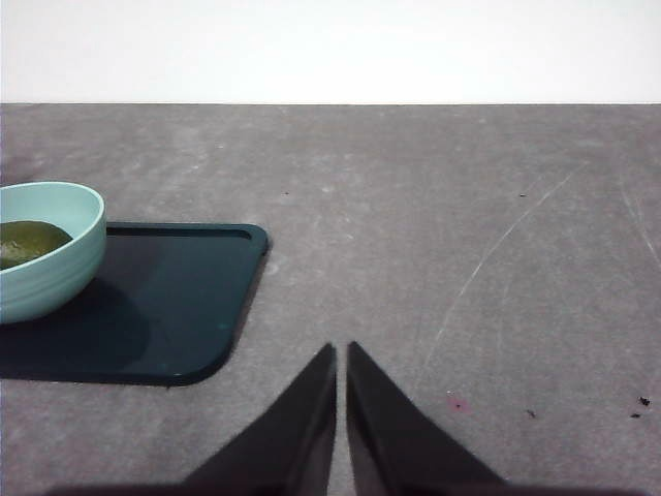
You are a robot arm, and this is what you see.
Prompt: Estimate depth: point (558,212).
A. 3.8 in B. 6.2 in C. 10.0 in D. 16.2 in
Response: D

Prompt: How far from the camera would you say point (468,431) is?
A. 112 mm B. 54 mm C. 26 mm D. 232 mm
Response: D

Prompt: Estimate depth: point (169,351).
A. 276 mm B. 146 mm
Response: A

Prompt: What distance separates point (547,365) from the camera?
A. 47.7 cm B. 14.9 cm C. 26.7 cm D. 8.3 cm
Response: C

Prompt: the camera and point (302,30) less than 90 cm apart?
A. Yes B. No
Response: A

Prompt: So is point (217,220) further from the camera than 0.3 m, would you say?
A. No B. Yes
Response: B

